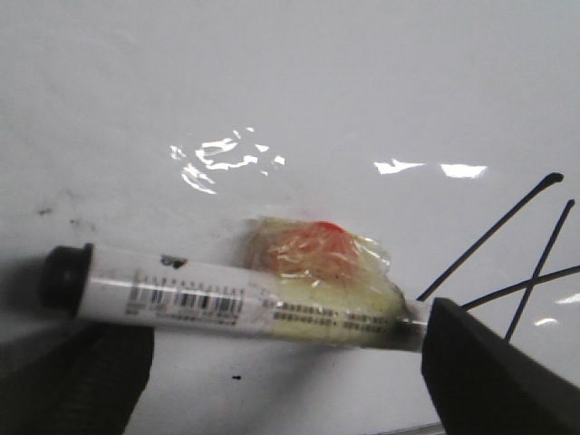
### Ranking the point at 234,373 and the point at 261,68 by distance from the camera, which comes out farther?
Looks like the point at 234,373.

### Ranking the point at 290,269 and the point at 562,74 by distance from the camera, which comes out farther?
Looks like the point at 562,74.

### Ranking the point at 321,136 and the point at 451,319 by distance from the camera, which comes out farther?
Looks like the point at 321,136.

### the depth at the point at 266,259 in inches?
The camera is 5 inches from the point at 266,259.

